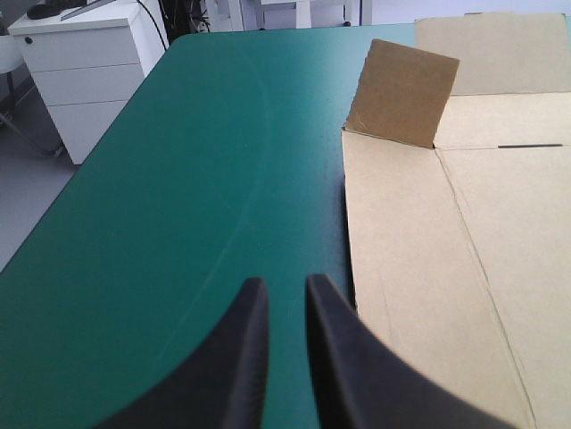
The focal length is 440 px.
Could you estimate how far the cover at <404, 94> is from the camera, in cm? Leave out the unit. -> 41.9
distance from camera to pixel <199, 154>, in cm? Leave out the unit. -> 47.4
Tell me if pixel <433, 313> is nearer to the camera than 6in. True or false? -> False
